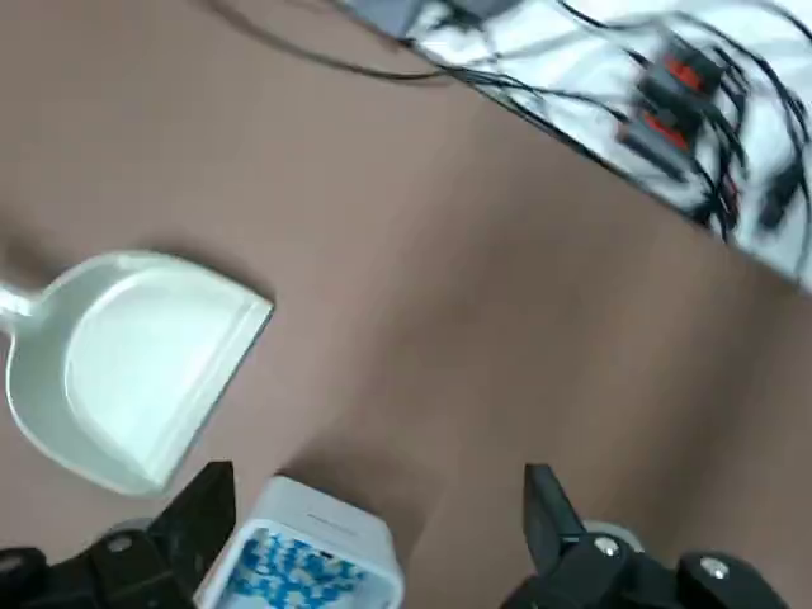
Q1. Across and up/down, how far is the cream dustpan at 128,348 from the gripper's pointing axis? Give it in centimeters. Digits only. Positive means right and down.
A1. [-28.1, 3.0]

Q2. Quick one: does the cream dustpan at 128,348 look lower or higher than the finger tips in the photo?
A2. higher

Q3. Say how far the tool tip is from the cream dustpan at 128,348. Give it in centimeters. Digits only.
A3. 43.7

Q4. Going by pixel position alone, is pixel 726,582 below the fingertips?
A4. yes

